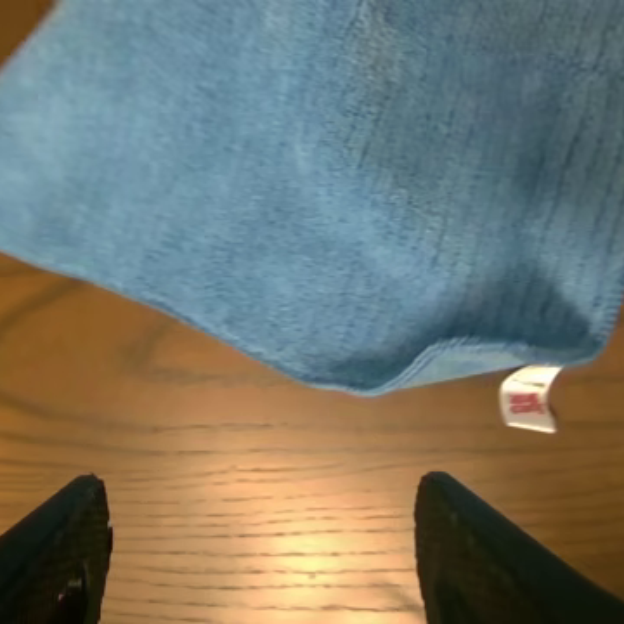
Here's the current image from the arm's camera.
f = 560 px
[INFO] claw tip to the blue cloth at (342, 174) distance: 167 mm
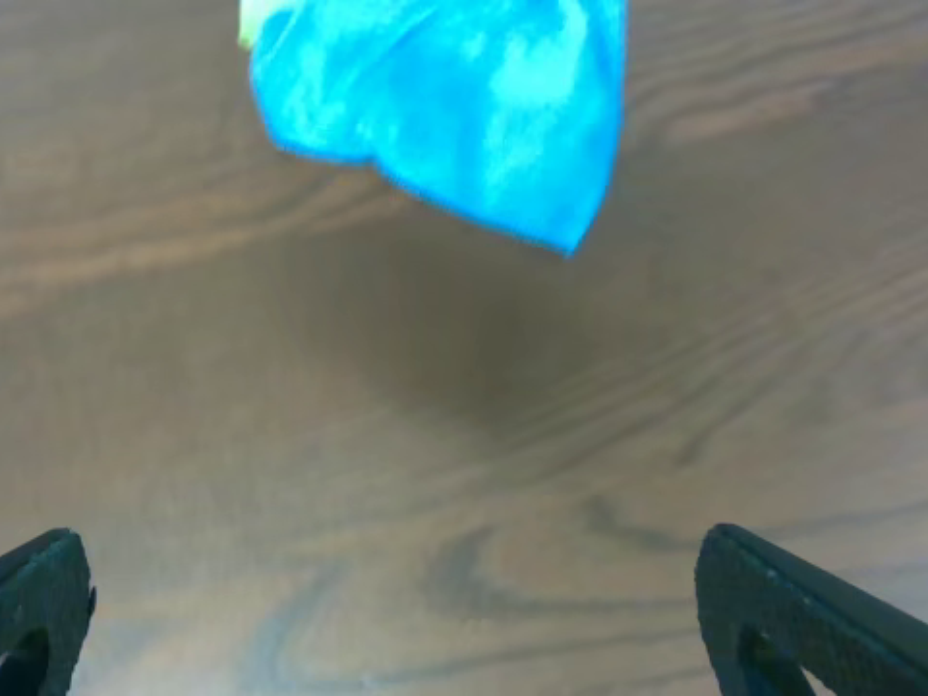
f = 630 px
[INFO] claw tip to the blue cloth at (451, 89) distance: 330 mm
